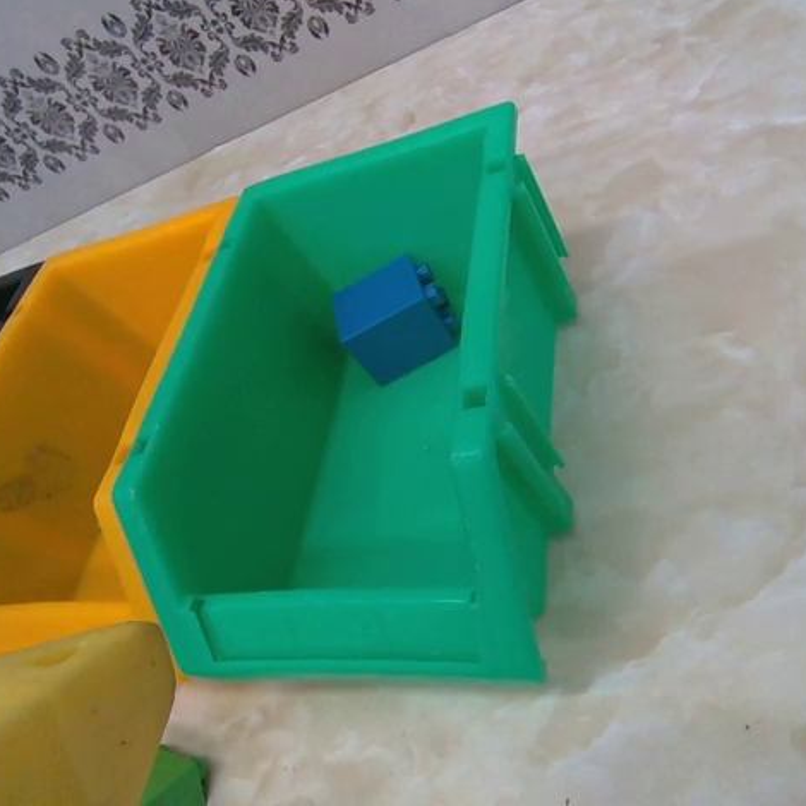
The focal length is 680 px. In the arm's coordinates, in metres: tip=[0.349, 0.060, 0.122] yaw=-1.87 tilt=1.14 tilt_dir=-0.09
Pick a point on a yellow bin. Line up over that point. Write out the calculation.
Yellow bin: at (40, 415)
Going straight down, the gripper lands at: (675, 770)
Gap right in the image ≈ -0.244 m
Gap up in the image ≈ 0.144 m
Image right, in the arm's axes = (cos(yaw), sin(yaw)) = (cos(-1.87), sin(-1.87)) = (-0.295, -0.956)
Image up, in the arm's axes = (-sin(yaw), cos(yaw)) = (0.956, -0.295)
Move = gap right · image right + gap up · image up = -0.244 · (-0.295, -0.956) + 0.144 · (0.956, -0.295) = (0.210, 0.191) m
Goal = tip + move = (0.349, 0.060) + (0.210, 0.191) = (0.559, 0.251) m
Distance to move = √(0.210² + 0.191²) = 0.284 m
Already lined up (within 0.02 m)? 0.284 ≥ 0.02, so no
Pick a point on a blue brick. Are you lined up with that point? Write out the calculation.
Blue brick: at (393, 318)
Going straight down, the gripper lands at: (675, 770)
Gap right in the image ≈ -0.078 m
Gap up in the image ≈ 0.159 m
Image right, in the arm's axes = (cos(yaw), sin(yaw)) = (cos(-1.87), sin(-1.87)) = (-0.295, -0.956)
Image up, in the arm's axes = (-sin(yaw), cos(yaw)) = (0.956, -0.295)
Move = gap right · image right + gap up · image up = -0.078 · (-0.295, -0.956) + 0.159 · (0.956, -0.295) = (0.175, 0.028) m
Goal = tip + move = (0.349, 0.060) + (0.175, 0.028) = (0.524, 0.088) m
Distance to move = √(0.175² + 0.028²) = 0.177 m
Lined up (within 0.02 m)? 0.177 ≥ 0.02, so no
